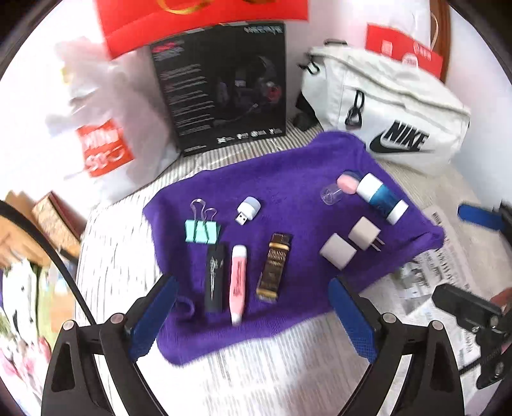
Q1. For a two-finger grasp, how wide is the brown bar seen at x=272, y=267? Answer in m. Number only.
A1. 0.022

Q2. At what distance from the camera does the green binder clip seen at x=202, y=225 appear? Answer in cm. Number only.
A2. 23.3

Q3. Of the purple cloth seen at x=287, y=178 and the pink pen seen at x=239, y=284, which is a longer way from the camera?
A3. purple cloth

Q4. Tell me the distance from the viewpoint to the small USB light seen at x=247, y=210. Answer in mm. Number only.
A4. 239

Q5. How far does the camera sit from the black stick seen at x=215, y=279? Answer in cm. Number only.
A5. 20.2

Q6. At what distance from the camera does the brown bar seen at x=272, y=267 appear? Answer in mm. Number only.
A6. 205

